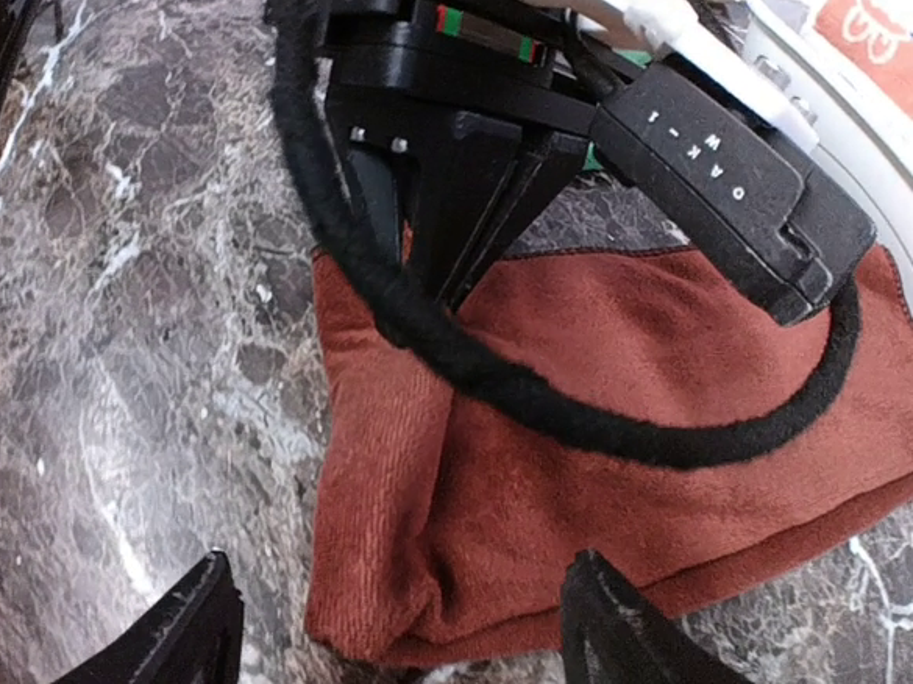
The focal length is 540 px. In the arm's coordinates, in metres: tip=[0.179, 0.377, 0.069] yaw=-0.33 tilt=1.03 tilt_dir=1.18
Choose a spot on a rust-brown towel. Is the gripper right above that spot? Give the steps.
Rust-brown towel: at (456, 516)
Spot straight below the gripper: (396, 585)
Gap right in the picture ≈ 0.019 m
Gap up in the picture ≈ 0.021 m
Picture right, in the arm's axes = (cos(yaw), sin(yaw)) = (cos(-0.33), sin(-0.33)) = (0.946, -0.324)
Picture up, in the arm's axes = (-sin(yaw), cos(yaw)) = (0.324, 0.946)
Move = gap right × picture right + gap up × picture up = 0.019 × (0.946, -0.324) + 0.021 × (0.324, 0.946) = (0.025, 0.014) m
Target = tip + move = (0.179, 0.377) + (0.025, 0.014) = (0.204, 0.391) m
Distance to move = √(0.025² + 0.014²) = 0.029 m
Lined up (within 0.02 m)? 0.029 ≥ 0.02, so no
